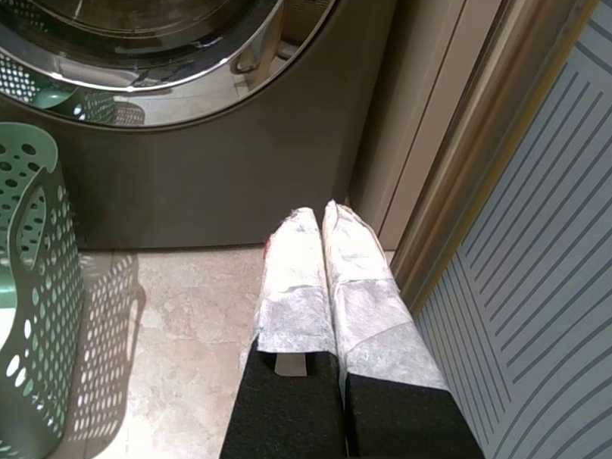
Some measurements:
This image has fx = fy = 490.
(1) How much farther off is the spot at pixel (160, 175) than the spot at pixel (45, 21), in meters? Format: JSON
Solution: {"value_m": 0.191}
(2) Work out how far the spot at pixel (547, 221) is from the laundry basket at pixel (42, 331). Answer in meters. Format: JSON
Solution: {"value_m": 0.535}
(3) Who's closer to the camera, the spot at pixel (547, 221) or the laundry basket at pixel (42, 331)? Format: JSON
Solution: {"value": "spot at pixel (547, 221)"}
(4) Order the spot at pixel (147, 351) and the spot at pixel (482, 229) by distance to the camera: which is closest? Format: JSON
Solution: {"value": "spot at pixel (482, 229)"}
